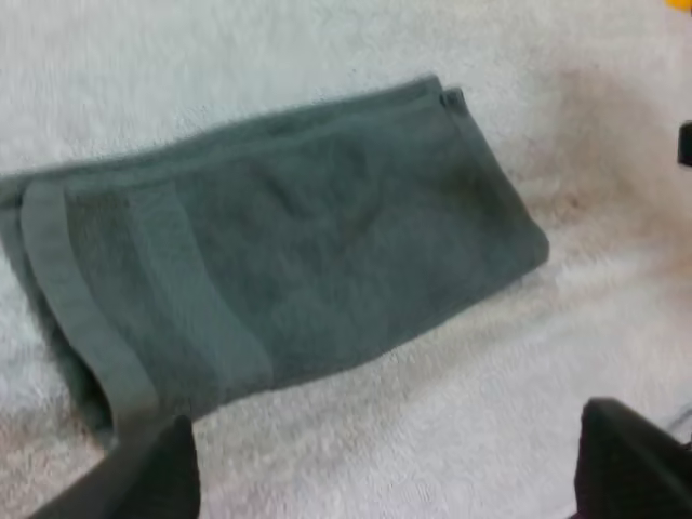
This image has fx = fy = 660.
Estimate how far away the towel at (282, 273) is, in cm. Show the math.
Physical size ≈ 14.8 cm
Edge pixels: (244, 122), (309, 380)
Apparent size = √((309 - 244)² + (380 - 122)²) = 266 px
Distance = focal length · physical size / apparent size = 660 · 14.8 / 266 = 36.7 cm
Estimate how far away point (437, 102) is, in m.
0.447
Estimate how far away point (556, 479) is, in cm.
42.0
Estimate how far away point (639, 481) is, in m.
0.081
